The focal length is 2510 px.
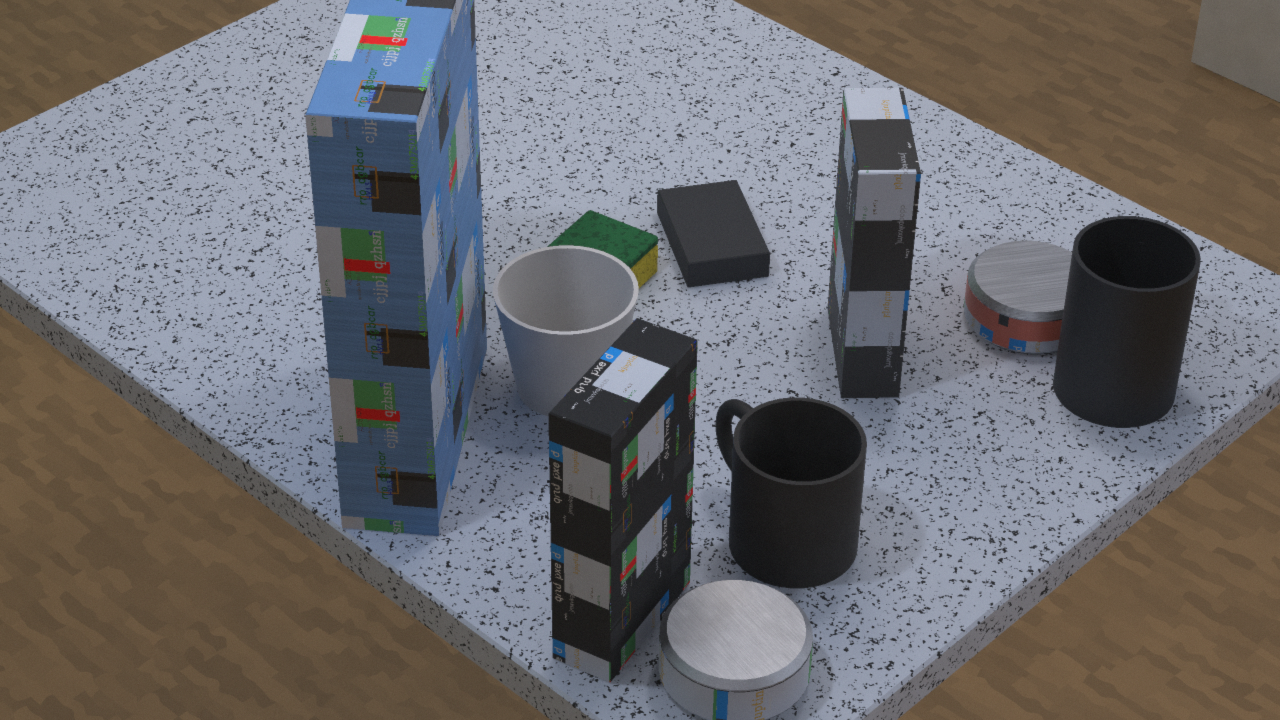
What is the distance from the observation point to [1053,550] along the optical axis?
1.488 m

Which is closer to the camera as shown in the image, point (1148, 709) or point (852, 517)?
point (852, 517)

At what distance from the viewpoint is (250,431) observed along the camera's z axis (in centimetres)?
156.4

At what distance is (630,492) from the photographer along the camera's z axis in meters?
1.334

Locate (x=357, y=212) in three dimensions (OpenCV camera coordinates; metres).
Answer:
(-0.151, -0.079, 1.346)

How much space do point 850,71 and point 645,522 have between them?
62.4 cm

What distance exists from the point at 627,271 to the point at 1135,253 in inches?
12.59

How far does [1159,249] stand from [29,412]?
1561 millimetres

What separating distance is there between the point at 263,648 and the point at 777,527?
1.165m

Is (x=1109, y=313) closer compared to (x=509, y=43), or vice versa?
(x=1109, y=313)

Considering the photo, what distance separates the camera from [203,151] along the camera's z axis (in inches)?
70.85

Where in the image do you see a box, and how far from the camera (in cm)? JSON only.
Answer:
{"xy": [873, 241], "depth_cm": 151.5}

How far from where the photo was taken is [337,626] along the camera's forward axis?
2.515 meters

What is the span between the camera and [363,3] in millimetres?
1394

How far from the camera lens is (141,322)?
1.647 m

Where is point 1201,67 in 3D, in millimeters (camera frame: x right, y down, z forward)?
(745, -388, 3332)

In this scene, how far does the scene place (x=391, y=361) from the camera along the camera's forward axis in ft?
4.623

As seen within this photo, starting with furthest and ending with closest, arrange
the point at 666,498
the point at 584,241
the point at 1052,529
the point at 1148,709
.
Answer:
the point at 1148,709, the point at 584,241, the point at 1052,529, the point at 666,498
